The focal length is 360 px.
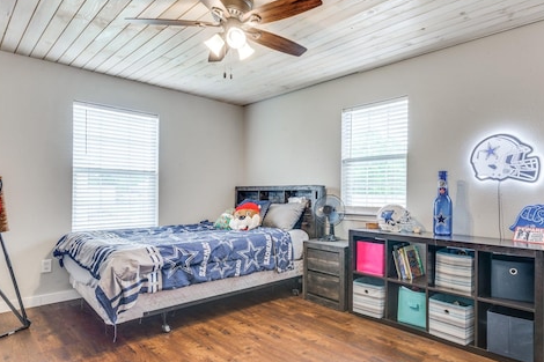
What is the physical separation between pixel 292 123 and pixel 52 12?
2562 mm

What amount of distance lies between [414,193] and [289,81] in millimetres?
1871

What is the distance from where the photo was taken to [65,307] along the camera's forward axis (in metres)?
3.53

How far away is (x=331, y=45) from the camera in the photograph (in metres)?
3.04

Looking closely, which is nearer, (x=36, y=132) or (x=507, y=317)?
(x=507, y=317)

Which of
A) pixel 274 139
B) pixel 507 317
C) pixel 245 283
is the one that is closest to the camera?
pixel 507 317

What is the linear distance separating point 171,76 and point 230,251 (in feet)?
6.71

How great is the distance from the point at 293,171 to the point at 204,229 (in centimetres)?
126

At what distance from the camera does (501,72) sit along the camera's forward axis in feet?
8.72

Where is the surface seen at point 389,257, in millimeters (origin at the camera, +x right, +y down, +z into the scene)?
(999, 648, 2952)

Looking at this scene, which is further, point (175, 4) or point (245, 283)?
point (245, 283)

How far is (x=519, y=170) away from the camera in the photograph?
2.54m

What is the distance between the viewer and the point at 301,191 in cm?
418

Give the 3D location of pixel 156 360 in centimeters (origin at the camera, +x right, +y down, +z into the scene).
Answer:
(-75, 119, 239)

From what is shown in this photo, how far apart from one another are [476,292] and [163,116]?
147 inches

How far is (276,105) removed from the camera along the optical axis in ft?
15.4

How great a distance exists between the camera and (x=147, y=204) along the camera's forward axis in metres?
4.29

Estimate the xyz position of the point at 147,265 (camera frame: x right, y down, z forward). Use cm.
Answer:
(-89, 61, 265)

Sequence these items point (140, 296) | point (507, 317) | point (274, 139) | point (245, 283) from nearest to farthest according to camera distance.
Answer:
point (507, 317) → point (140, 296) → point (245, 283) → point (274, 139)

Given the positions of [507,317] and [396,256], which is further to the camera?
[396,256]

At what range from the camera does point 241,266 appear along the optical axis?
3217 mm

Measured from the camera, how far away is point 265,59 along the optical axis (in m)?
3.38

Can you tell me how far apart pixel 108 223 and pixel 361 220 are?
2707 millimetres
